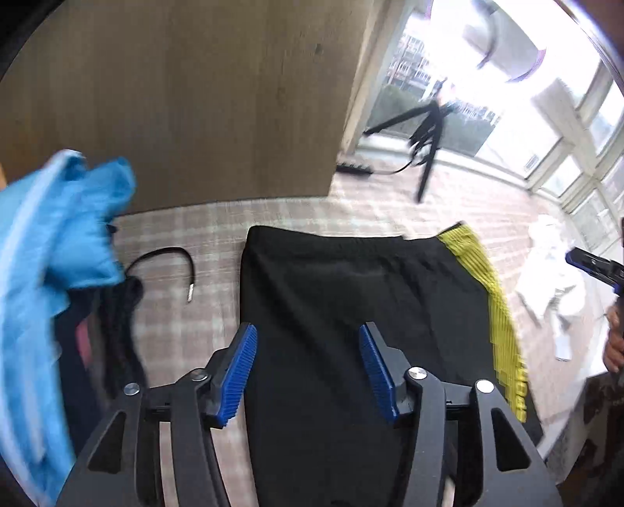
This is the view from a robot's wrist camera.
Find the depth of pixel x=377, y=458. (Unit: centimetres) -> 17 cm.
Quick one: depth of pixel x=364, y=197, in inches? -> 13 in.
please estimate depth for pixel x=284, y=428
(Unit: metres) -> 0.18 m.
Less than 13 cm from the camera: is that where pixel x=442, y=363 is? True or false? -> False.
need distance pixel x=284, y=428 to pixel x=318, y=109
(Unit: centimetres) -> 33 cm.
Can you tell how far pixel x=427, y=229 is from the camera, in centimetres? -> 33 cm.
